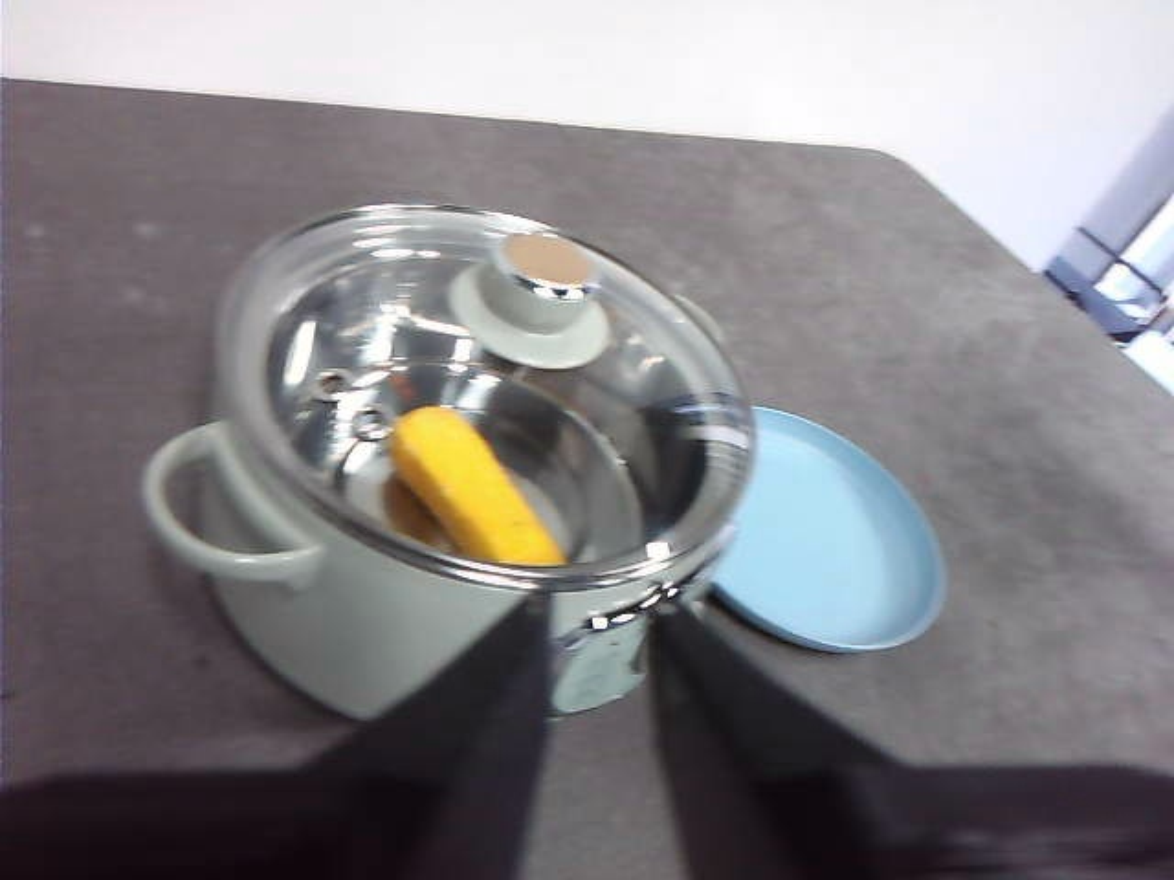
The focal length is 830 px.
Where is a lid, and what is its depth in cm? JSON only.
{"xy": [376, 312], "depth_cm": 40.6}
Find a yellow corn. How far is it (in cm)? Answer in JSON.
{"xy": [443, 457], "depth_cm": 39.6}
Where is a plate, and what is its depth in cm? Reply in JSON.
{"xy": [833, 563], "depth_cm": 54.5}
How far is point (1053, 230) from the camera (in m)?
1.578
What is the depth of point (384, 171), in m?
0.718
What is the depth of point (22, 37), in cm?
62.9
